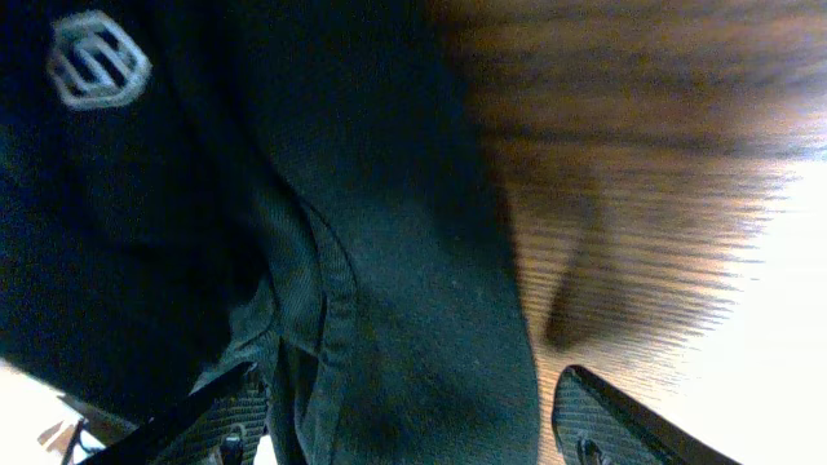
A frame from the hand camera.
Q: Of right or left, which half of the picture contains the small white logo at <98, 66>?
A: Left.
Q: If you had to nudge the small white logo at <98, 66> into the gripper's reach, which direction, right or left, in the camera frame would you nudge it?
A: Right.
